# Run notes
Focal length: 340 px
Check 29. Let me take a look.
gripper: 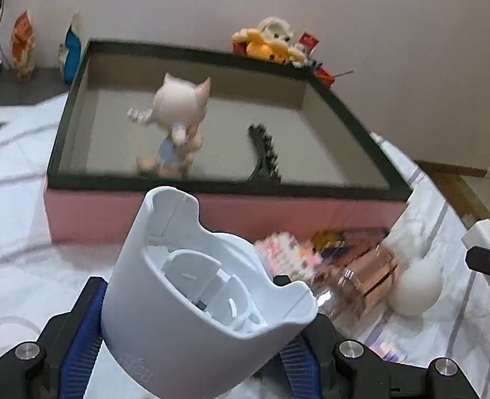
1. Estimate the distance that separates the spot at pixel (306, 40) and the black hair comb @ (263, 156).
1096 mm
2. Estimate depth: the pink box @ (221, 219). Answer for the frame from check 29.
225 mm
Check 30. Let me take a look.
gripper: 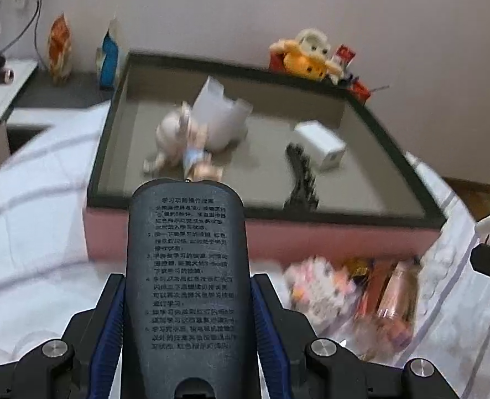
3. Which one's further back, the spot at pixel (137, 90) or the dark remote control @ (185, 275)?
the spot at pixel (137, 90)
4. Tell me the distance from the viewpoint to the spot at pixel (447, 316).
256 mm
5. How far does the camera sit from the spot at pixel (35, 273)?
184 mm
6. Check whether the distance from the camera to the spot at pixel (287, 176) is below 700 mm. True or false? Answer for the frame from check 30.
true
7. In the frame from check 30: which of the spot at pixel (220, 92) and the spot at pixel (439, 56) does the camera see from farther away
the spot at pixel (439, 56)
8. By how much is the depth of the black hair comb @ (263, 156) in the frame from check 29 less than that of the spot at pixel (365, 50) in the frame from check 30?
957 mm
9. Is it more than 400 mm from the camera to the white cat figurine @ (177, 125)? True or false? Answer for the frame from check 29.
false
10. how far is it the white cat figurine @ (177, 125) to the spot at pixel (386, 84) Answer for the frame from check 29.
1644 mm
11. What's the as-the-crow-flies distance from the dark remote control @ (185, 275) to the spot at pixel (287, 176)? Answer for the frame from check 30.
233 mm
